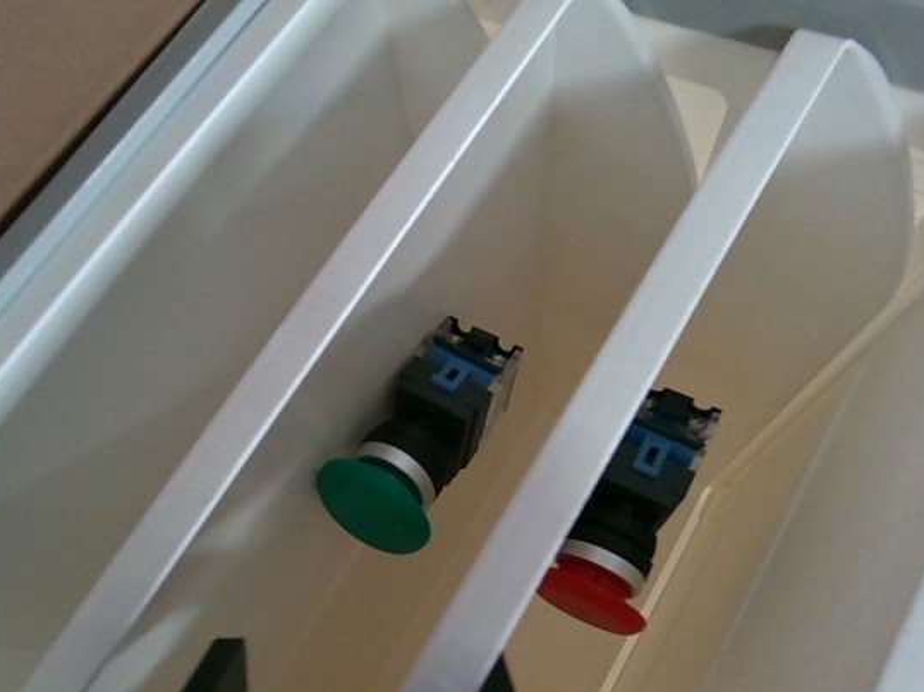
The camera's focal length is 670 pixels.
Q1. To centre the drawer located at (770, 431) in view, should the wrist camera pan left or right? Answer in JSON.
A1. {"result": "right"}

Q2. Suppose the picture is shown in a mirror. Does the drawer located at (770, 431) then appear on the right? Answer in JSON.
A2. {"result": "no"}

